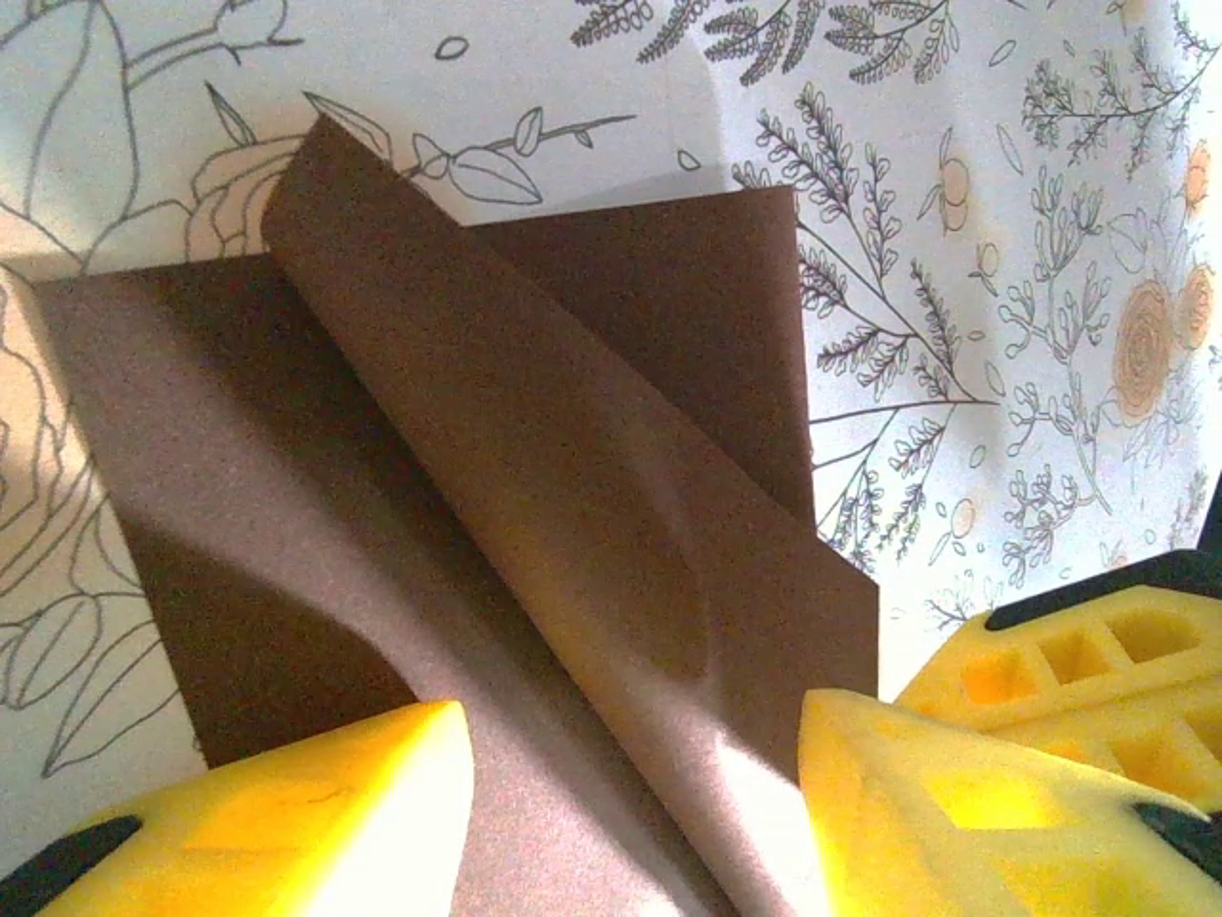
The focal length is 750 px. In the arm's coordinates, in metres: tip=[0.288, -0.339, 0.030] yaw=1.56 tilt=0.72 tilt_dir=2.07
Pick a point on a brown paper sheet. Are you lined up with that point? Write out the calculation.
Brown paper sheet: at (298, 545)
Spot straight below the gripper: (588, 705)
Offset right in the image ≈ -0.034 m
Offset up in the image ≈ 0.028 m
Image right, in the arm's axes = (cos(yaw), sin(yaw)) = (cos(1.56), sin(1.56)) = (0.011, 1.000)
Image up, in the arm's axes = (-sin(yaw), cos(yaw)) = (-1.000, 0.011)
Move = offset right × image right + offset up × image up = -0.034 × (0.011, 1.000) + 0.028 × (-1.000, 0.011) = (-0.028, -0.034) m
Target = tip + move = (0.288, -0.339) + (-0.028, -0.034) = (0.260, -0.373) m
Length of the move = √((-0.028)² + (-0.034)²) = 0.044 m
Lined up (within 0.02 m)? 0.044 ≥ 0.02, so no
